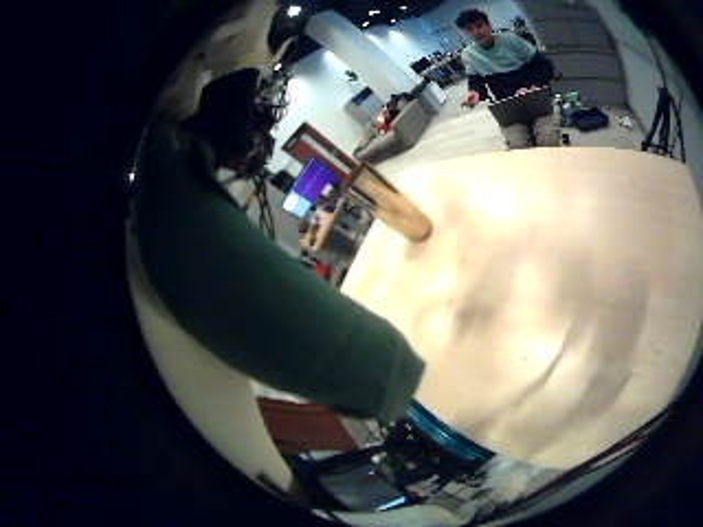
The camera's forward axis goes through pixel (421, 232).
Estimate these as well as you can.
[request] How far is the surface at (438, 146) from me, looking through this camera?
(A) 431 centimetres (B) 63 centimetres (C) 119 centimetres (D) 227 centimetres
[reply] (D) 227 centimetres
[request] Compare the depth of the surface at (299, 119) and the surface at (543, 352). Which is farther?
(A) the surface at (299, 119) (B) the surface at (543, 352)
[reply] (A) the surface at (299, 119)
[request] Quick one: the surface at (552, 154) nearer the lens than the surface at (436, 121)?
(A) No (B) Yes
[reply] (B) Yes
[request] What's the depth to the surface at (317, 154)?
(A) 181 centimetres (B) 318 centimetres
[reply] (B) 318 centimetres
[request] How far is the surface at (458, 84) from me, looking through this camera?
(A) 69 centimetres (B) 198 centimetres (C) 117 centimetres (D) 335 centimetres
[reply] (D) 335 centimetres
